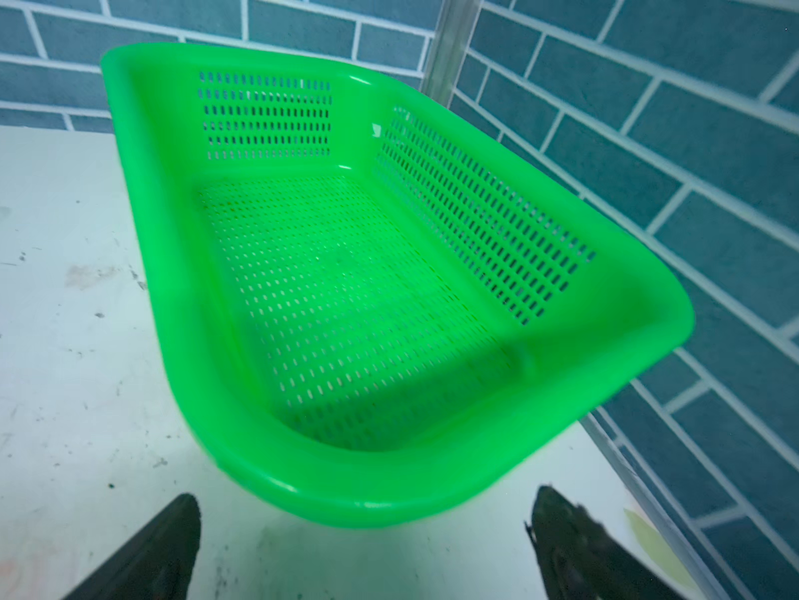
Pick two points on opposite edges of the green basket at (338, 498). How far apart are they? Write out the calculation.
Actual size ≈ 22.6 cm
Edge pixels: (115, 136), (551, 440)
Size in pixels = √((551 - 115)² + (440 - 136)²) = 532 px
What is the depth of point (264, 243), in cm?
28.3
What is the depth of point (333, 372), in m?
0.215
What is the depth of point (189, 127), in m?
0.287
